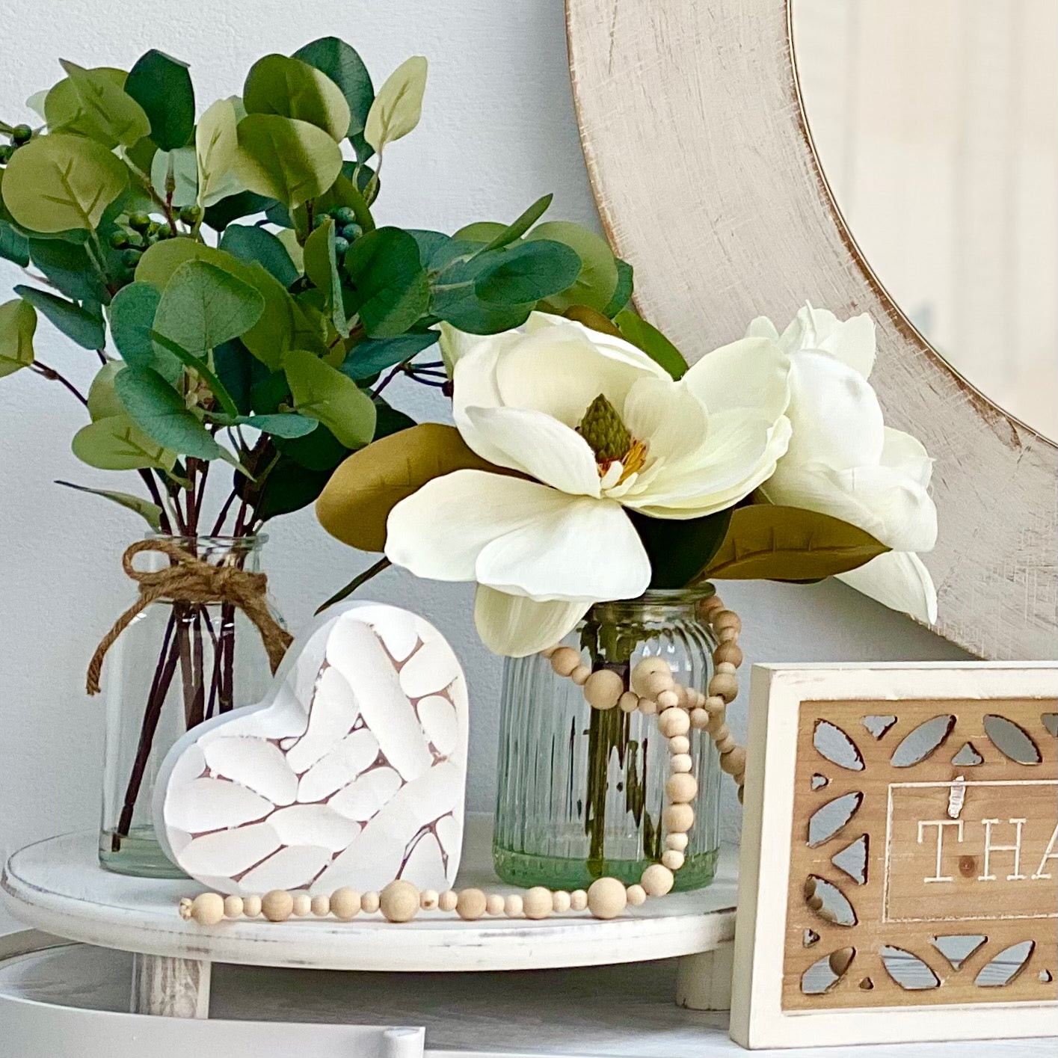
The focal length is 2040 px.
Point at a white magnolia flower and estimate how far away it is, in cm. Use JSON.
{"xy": [580, 478], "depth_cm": 93.2}
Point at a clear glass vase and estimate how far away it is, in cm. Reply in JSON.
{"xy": [170, 697], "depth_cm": 100.8}
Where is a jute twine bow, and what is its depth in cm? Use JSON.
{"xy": [194, 591], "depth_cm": 99.0}
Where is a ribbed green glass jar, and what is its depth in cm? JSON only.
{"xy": [601, 756], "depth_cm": 99.2}
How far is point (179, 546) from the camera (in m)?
0.99
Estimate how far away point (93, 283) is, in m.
1.00
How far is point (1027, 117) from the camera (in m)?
1.20
